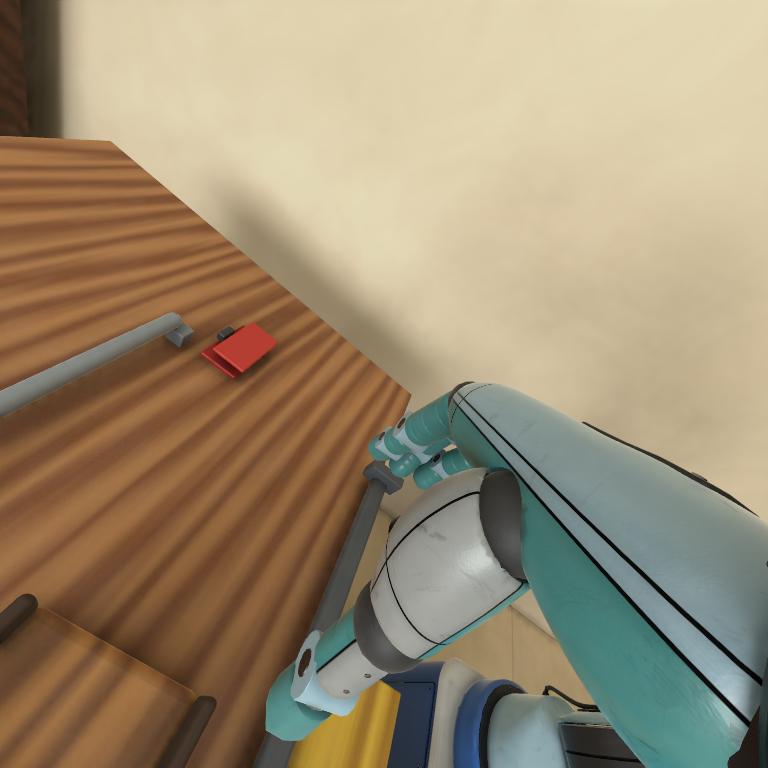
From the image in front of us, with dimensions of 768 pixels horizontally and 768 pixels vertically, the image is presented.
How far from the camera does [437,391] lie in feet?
3.328

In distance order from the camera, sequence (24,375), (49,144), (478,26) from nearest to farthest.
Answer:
(24,375) → (49,144) → (478,26)

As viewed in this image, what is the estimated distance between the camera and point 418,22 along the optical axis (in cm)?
58.4

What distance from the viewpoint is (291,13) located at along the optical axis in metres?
0.627

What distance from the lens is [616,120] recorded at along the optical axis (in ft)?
1.901

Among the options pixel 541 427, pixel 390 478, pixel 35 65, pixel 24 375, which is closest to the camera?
pixel 541 427

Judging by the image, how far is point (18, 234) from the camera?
37.8 cm

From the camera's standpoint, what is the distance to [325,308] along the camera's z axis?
96.8cm

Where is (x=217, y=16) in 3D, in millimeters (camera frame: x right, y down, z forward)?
(-340, -751, 663)

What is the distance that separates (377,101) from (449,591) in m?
0.858

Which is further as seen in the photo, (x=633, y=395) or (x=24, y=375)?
(x=633, y=395)

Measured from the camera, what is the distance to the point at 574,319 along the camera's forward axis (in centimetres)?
78.2

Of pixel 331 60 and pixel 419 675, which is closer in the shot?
pixel 419 675

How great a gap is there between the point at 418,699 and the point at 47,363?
0.739 m

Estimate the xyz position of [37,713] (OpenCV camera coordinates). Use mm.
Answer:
(-202, 192, 189)

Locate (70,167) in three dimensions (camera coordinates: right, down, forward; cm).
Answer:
(-46.1, -31.8, 47.7)

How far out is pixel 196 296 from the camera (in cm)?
48.2

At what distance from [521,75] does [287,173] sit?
1.727 ft

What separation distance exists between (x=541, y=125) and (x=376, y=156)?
331mm

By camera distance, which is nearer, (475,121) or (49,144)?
(49,144)

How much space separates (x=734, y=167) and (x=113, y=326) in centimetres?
100.3

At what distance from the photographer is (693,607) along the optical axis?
1.77 inches

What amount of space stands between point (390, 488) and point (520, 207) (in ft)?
2.097
